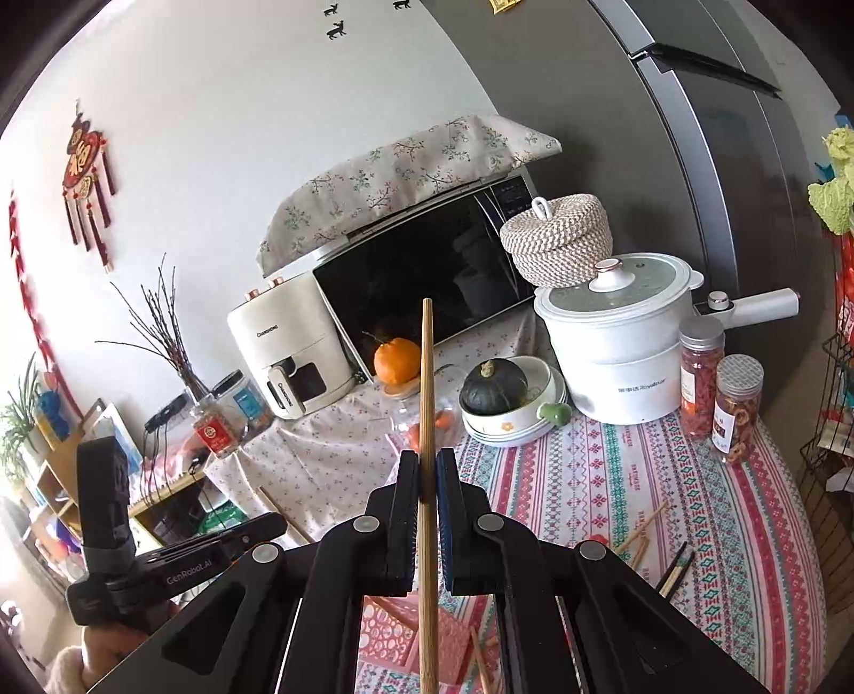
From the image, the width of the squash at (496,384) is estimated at 10.0 centimetres.
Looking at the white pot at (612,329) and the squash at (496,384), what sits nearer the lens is the white pot.
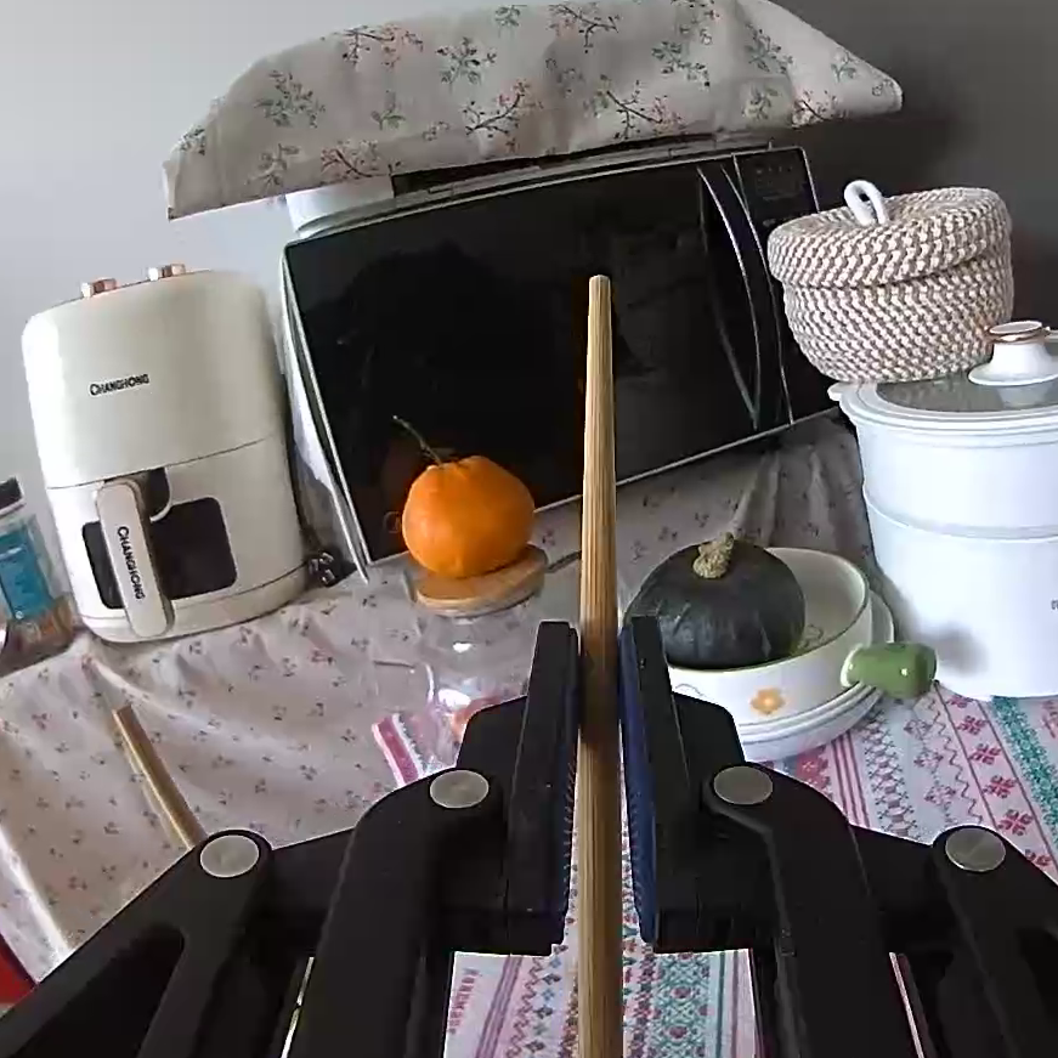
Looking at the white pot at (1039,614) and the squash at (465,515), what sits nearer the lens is the white pot.
